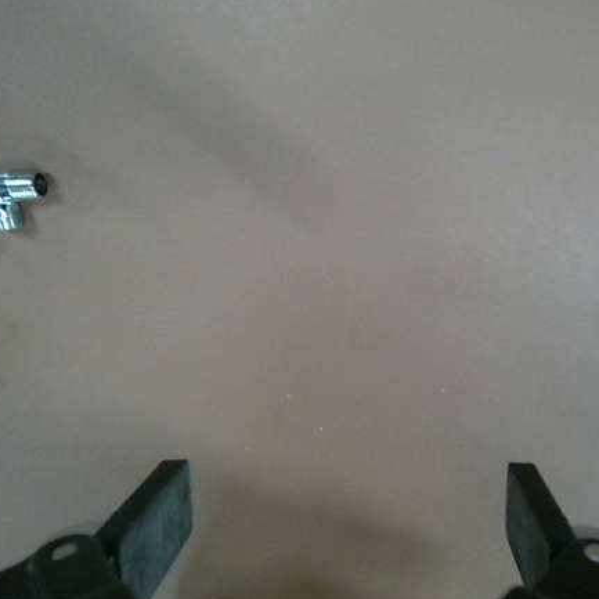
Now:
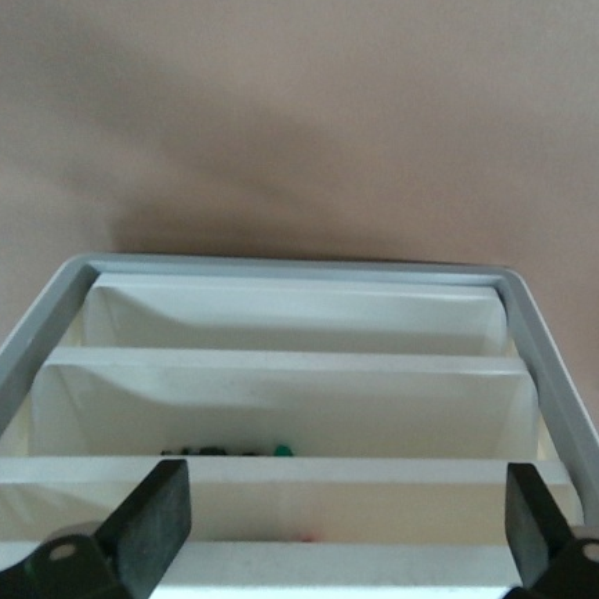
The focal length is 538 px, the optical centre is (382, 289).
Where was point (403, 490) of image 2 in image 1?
out of view
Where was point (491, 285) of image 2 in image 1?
out of view
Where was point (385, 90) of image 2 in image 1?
[414, 568]
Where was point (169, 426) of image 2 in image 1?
out of view
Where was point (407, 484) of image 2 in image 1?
out of view
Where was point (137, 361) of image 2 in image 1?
out of view
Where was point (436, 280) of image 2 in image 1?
out of view
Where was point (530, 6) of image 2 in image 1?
hidden
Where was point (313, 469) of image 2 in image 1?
out of view
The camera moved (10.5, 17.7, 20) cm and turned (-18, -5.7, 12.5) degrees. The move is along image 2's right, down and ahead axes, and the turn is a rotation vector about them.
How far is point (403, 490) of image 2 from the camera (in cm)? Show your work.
Match in image 1: out of view, so can't triangulate
Estimated depth ≈ 23.3 cm
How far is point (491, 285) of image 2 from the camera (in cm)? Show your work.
Match in image 1: out of view, so can't triangulate
Estimated depth ≈ 34.8 cm
